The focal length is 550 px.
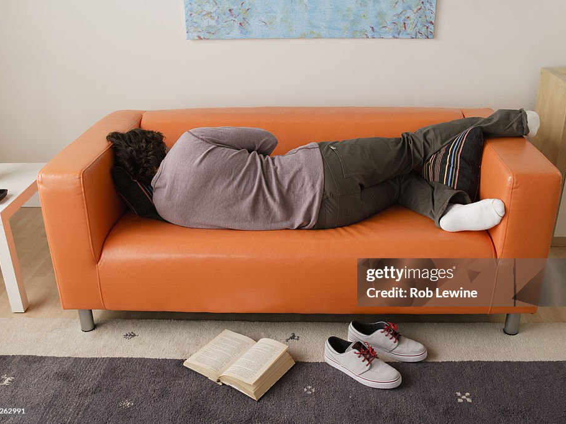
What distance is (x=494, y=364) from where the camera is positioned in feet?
6.05

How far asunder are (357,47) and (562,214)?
1.25 m

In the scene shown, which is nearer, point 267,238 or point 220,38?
point 267,238

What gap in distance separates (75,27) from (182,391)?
190 centimetres

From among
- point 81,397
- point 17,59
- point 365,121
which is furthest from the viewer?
point 17,59

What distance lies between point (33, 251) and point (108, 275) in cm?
98

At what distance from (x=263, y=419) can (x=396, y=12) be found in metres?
1.91

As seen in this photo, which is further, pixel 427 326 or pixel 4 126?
pixel 4 126

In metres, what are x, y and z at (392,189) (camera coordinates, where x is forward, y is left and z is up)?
(2.15, -0.44, 0.09)

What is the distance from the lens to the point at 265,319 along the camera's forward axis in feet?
6.97

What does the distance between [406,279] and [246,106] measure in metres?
1.34

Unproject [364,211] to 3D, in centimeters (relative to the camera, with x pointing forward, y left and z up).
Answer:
(203, -30, 0)

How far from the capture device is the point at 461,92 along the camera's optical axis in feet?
8.83

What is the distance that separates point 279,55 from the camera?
2691 millimetres

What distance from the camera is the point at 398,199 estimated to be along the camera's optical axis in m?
2.18

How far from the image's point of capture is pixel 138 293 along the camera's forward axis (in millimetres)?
1947

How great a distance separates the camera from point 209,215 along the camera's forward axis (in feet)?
6.52

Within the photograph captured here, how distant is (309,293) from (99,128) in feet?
3.61

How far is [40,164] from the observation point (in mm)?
2579

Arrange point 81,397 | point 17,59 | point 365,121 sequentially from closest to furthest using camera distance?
1. point 81,397
2. point 365,121
3. point 17,59

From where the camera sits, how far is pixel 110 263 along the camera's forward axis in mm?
1908

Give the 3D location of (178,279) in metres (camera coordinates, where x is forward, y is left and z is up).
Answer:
(1.91, 0.37, -0.23)

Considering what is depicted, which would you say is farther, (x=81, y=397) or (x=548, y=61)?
(x=548, y=61)
